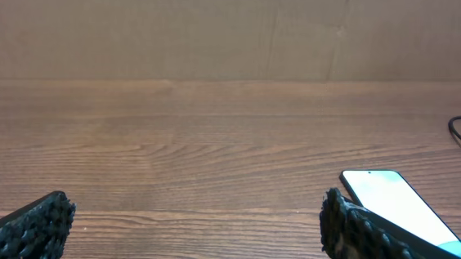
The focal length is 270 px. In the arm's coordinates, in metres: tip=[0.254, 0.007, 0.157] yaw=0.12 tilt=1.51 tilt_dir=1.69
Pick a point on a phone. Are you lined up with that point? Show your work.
Phone: at (380, 189)
Going straight down, the gripper lands: below the image
Offset right in the image ≈ 0.226 m
Offset up in the image ≈ 0.166 m
Image right, in the arm's axes = (cos(yaw), sin(yaw)) = (cos(0.12), sin(0.12)) = (0.993, 0.120)
Image up, in the arm's axes = (-sin(yaw), cos(yaw)) = (-0.120, 0.993)
Move = offset right × image right + offset up × image up = 0.226 × (0.993, 0.120) + 0.166 × (-0.120, 0.993) = (0.204, 0.192) m
Goal = tip + move = (0.254, 0.007) + (0.204, 0.192) = (0.458, 0.199) m
Length of the move = √(0.204² + 0.192²) = 0.280 m
Lined up (within 0.02 m)? 0.280 ≥ 0.02, so no
